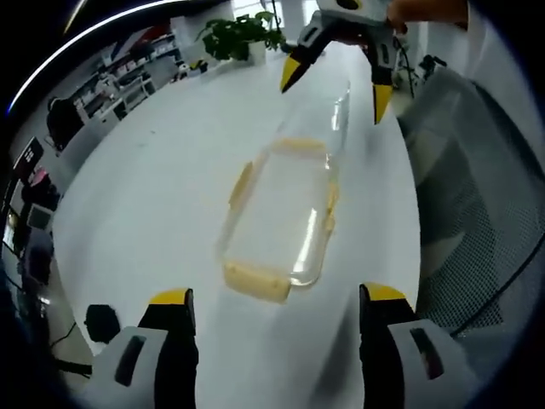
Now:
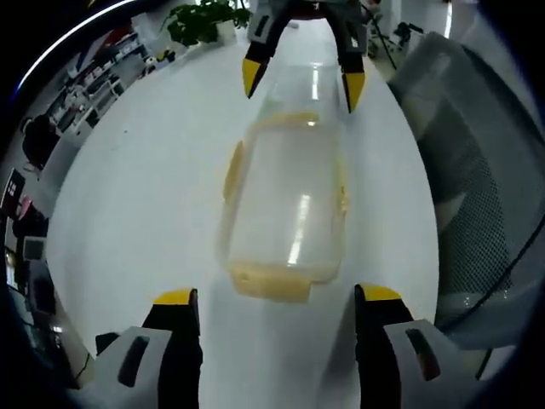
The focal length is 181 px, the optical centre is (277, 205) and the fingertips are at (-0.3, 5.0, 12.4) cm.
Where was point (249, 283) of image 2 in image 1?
[236, 277]
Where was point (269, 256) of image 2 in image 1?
[260, 259]
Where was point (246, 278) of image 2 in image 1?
[234, 272]
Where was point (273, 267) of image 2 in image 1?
[261, 269]
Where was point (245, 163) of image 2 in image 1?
[253, 179]
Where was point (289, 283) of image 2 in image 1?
[272, 283]
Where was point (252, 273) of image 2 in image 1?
[241, 268]
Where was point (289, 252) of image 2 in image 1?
[278, 259]
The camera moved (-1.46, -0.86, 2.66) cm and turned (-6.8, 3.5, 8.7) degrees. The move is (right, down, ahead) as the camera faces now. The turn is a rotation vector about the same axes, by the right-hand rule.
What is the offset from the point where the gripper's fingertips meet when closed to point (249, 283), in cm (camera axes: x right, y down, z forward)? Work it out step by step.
Same point in image 1: (236, 277)
Lens distortion: small
With the camera's turn undone = (236, 277) rotated by (6.8, -3.5, -8.7) degrees = (236, 260)
Shift in y = 260 − 283 = -23 px
Pixels from centre = 260 − 205 = 55 px
Depth = (focal length × move down − pixels from centre × move ahead) / shift = (181 × (-0.86) − 55 × 2.66) / (-23) = (-155.66 − 146.3) / (-23) = -301.96 / (-23) = 13.1 cm
Right of the camera ≈ -2.2 cm
Down from the camera ≈ 6.0 cm
From the fingertips = (right, down, depth) − fingertips = (-2.2, 6.0, 13.1) − (-0.3, 5.0, 12.4) = (-1.9, 1.0, 0.7) cm
Between the fingers? maybe
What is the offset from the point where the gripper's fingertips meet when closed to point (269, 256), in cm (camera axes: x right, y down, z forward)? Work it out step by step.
Same point in image 1: (260, 259)
Lens distortion: small
With the camera's turn undone = (260, 259) rotated by (6.8, -3.5, -8.7) degrees = (256, 239)
Shift in y = 239 − 256 = -17 px
Pixels from centre = 239 − 205 = 34 px
Depth = (focal length × move down − pixels from centre × move ahead) / shift = (181 × (-0.86) − 34 × 2.66) / (-17) = (-155.66 − 90.44) / (-17) = -246.1 / (-17) = 14.5 cm
Right of the camera = (x − centre x) × depth / focal length = (269 − 277) × 14.5 / 181 = -0.6 cm
Down from the camera = (y − centre y) × depth / focal length = (256 − 205) × 14.5 / 181 = 4.1 cm
From the fingertips = (right, down, depth) − fingertips = (-0.6, 4.1, 14.5) − (-0.3, 5.0, 12.4) = (-0.3, -0.9, 2.1) cm
Between the fingers? no
